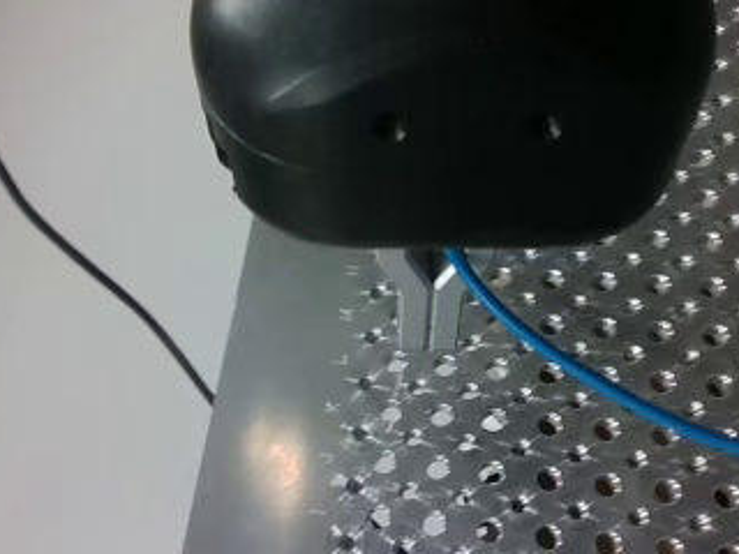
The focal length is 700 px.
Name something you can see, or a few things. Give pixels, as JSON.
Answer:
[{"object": "cable", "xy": [620, 400]}]

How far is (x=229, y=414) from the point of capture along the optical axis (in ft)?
0.923

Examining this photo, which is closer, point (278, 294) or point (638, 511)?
point (638, 511)

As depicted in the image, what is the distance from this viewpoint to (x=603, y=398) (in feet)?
0.858

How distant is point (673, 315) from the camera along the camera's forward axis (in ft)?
0.890

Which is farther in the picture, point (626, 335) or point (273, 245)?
point (273, 245)

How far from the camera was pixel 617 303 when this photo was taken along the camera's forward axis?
276mm

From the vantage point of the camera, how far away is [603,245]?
287 mm

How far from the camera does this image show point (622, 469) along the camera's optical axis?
25.1cm

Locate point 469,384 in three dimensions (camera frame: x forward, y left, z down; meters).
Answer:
(0.272, -0.039, 0.042)

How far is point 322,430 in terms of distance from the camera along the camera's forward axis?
27.3cm

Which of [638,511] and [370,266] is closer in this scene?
[638,511]

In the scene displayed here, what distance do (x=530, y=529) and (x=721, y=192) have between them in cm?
15.8

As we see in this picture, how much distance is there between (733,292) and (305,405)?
0.565 feet

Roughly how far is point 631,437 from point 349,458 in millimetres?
105

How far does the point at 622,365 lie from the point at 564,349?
0.86 inches

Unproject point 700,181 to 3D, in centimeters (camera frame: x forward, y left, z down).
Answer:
(29.4, -13.8, -4.0)

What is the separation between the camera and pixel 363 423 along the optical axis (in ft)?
0.891
